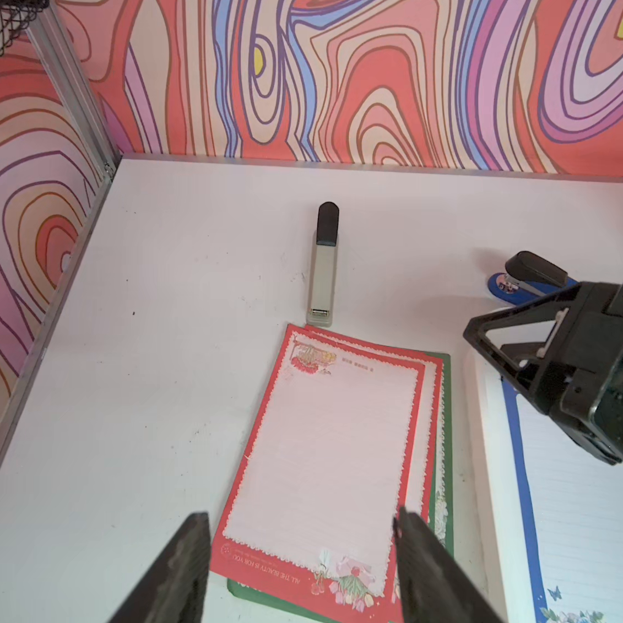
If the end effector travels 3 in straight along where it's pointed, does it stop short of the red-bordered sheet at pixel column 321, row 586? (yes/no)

Yes

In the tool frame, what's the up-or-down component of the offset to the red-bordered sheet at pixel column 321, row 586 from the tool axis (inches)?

down 10

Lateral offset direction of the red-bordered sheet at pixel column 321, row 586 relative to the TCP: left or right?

right

